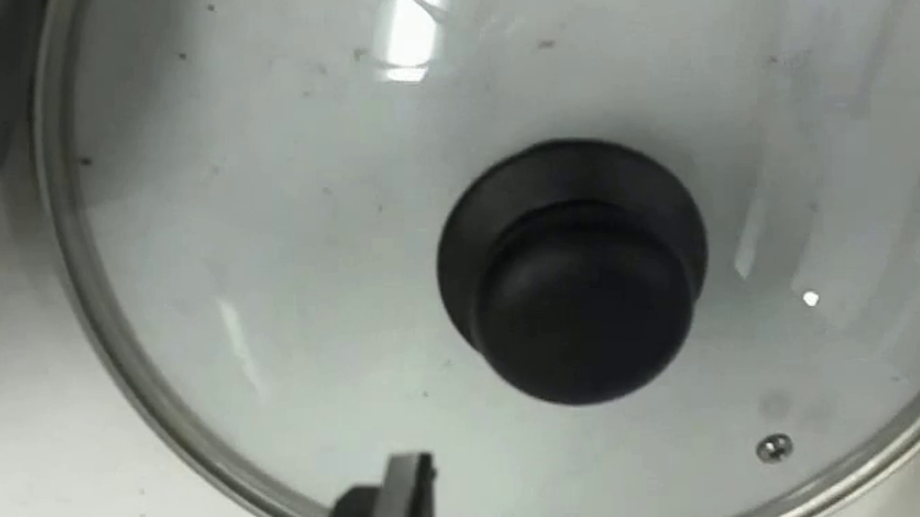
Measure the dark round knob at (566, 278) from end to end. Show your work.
Real size ≈ 6.2 cm
Edge pixels: (536, 396), (602, 142)
Size in the image = √((602 - 536)² + (396 - 142)²) = 262 px
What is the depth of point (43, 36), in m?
0.218
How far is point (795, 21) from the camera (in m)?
0.228
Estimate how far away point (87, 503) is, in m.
0.303
